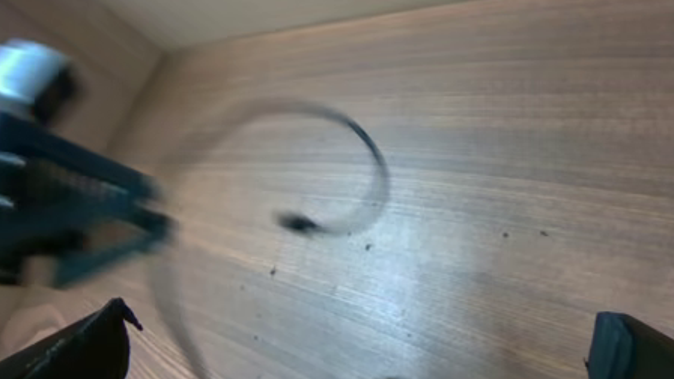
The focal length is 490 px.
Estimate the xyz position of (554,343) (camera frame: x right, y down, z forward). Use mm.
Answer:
(162, 115, 361)

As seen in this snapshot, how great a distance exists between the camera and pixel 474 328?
0.404 meters

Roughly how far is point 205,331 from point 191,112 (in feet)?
1.410

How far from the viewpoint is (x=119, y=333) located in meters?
0.095

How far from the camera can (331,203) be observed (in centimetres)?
56.8

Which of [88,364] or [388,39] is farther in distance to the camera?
[388,39]

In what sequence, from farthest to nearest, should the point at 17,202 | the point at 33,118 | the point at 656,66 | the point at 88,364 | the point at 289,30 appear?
the point at 289,30 > the point at 656,66 > the point at 33,118 > the point at 17,202 > the point at 88,364

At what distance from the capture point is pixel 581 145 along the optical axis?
411 millimetres

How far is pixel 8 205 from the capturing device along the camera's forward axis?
9.27 inches

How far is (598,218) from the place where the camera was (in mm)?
378

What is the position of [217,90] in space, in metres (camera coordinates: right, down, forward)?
(-0.209, -0.174, 0.861)

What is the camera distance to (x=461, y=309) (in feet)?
1.371

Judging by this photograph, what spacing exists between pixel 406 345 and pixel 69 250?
0.910 feet

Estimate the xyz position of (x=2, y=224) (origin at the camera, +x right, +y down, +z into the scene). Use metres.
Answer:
(-0.153, 0.016, 0.233)

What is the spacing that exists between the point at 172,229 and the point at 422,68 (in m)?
0.437

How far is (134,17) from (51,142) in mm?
861

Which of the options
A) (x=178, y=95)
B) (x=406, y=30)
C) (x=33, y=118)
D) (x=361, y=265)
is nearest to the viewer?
(x=33, y=118)

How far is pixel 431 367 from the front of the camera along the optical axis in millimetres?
413

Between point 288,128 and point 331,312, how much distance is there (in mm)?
285

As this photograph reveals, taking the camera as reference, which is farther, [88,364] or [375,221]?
[375,221]

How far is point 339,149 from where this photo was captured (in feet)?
1.972

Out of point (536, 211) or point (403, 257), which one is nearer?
point (536, 211)

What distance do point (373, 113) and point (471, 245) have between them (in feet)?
0.733
